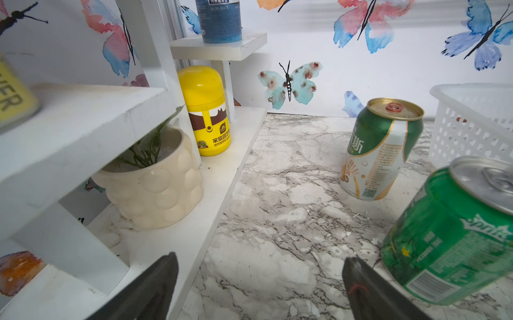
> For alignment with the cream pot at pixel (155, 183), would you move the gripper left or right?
In the photo, the cream pot at pixel (155, 183) is found to the left of the gripper.
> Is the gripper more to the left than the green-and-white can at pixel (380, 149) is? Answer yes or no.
yes
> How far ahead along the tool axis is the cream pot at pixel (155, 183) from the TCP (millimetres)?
Depth-wise, along the approach, the cream pot at pixel (155, 183) lies in front of the fingers by 83 mm.
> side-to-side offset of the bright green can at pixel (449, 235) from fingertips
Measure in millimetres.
With respect to the gripper tips, the lateral displacement of the bright green can at pixel (449, 235) is 128 mm to the right.
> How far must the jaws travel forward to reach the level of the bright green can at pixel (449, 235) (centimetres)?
Along the tool axis, the bright green can at pixel (449, 235) sits beyond the tool tip by 2.5 cm.
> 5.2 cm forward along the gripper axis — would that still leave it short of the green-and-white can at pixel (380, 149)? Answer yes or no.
yes
